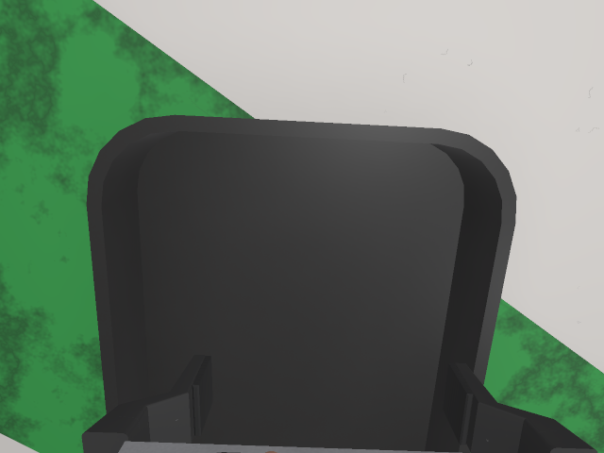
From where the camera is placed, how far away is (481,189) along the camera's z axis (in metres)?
0.150

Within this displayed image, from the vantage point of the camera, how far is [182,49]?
0.508 ft

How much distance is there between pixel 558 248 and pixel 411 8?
0.124 metres

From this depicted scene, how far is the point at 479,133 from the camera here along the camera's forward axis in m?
0.165

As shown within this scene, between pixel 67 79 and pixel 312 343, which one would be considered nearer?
pixel 67 79

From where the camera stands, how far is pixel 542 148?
0.168 metres

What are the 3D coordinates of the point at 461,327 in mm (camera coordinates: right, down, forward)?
(68, 43, 166)

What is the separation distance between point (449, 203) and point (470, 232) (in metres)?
0.015

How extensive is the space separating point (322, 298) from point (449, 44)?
0.119m

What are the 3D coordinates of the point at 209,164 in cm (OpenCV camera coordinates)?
(-3.9, -2.6, 16.3)

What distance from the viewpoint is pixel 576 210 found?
0.175 meters

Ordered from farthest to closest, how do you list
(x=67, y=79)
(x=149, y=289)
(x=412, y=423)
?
1. (x=412, y=423)
2. (x=149, y=289)
3. (x=67, y=79)

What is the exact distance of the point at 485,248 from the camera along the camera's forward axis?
149mm

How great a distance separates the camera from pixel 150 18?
152mm

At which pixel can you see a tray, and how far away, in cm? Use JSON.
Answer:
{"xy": [299, 274], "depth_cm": 17.6}

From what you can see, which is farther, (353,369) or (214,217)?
(353,369)

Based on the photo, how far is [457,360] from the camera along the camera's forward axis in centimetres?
17.0

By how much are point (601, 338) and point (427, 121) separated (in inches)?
5.50
